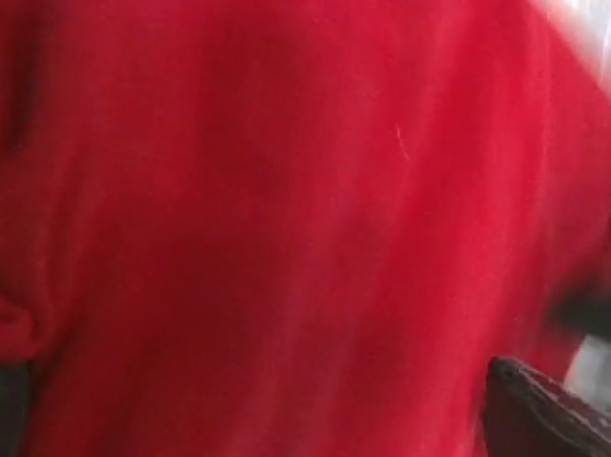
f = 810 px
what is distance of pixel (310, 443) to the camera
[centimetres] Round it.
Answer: 19cm
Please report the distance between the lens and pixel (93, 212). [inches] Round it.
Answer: 6in
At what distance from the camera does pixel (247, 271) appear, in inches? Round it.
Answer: 7in
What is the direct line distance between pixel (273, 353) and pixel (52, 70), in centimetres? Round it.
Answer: 8cm
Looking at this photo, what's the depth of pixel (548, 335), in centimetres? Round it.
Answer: 28cm
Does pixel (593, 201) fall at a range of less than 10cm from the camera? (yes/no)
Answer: No
